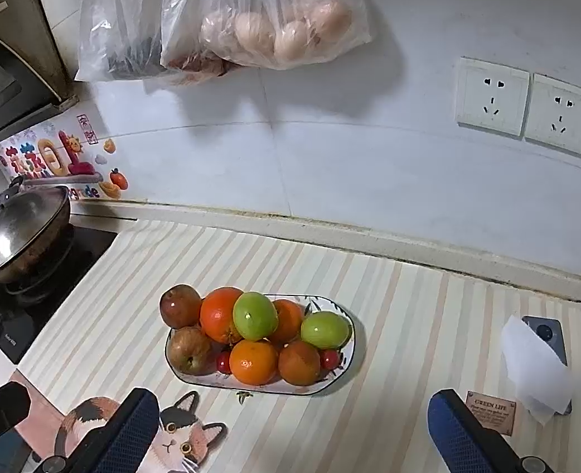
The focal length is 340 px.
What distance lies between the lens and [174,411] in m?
0.412

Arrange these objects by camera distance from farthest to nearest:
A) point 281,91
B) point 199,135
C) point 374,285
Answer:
point 199,135, point 374,285, point 281,91

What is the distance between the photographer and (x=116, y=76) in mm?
384

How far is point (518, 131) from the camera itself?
346 millimetres

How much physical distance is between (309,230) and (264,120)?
0.210m

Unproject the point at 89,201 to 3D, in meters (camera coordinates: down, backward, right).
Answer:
(-0.122, -0.866, -0.569)

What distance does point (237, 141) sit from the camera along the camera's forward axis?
1.811ft

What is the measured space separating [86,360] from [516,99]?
0.748 metres

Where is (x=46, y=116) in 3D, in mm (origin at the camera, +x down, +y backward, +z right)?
(-268, -543, -485)

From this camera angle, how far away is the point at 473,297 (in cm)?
47.7

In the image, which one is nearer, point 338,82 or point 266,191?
point 338,82

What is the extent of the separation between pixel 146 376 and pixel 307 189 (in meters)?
0.392

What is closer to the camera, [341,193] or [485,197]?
[485,197]

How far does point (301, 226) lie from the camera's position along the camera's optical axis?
23.96 inches

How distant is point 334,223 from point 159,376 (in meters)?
0.379

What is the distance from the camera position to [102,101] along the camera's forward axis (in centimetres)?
59.5

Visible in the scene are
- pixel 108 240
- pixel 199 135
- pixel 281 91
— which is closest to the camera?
pixel 281 91

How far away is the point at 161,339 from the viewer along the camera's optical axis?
51.2 cm

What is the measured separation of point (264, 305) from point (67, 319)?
465mm

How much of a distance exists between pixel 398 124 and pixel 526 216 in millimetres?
225

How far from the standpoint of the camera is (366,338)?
459 mm

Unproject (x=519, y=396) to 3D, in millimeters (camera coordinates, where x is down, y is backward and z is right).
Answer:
(192, -337, 300)

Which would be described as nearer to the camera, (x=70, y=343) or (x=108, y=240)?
(x=70, y=343)
